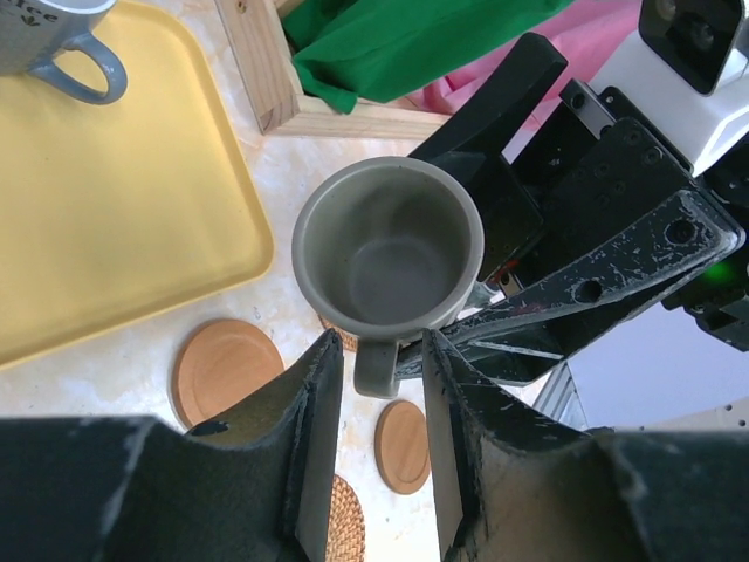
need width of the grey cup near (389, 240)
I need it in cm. Approximately 7 cm
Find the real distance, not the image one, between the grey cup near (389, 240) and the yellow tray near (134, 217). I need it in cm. Approximately 20 cm
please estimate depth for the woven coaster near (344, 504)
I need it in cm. Approximately 38 cm
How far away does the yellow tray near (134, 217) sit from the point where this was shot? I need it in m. Approximately 0.30 m
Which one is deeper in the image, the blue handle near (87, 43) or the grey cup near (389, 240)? The blue handle
